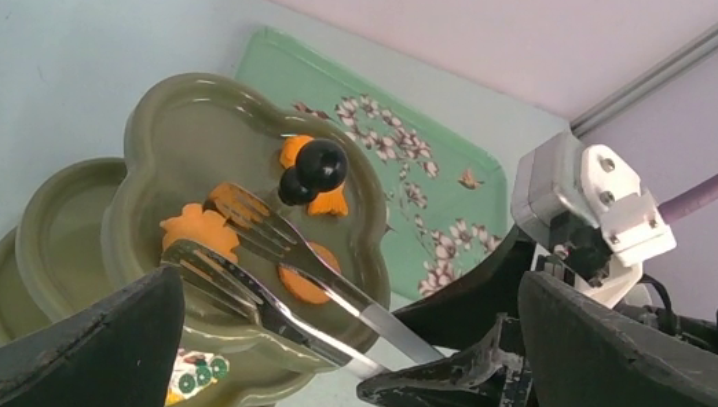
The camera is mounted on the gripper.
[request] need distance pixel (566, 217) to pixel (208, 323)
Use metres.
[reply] 0.186 metres
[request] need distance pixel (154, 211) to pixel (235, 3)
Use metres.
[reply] 0.560 metres
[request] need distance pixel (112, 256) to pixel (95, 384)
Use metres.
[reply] 0.212 metres
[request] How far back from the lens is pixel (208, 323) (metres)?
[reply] 0.304 metres
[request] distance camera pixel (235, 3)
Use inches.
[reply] 31.7 inches
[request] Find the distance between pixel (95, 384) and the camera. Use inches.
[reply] 3.8 inches
